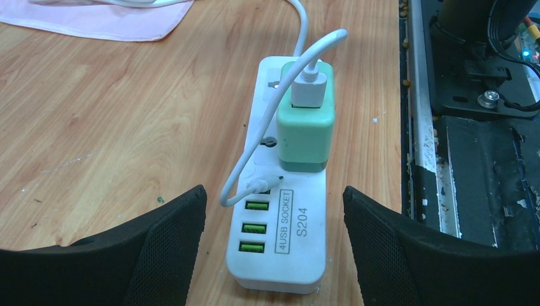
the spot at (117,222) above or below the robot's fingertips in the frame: below
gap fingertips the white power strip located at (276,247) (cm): 3
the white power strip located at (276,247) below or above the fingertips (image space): below
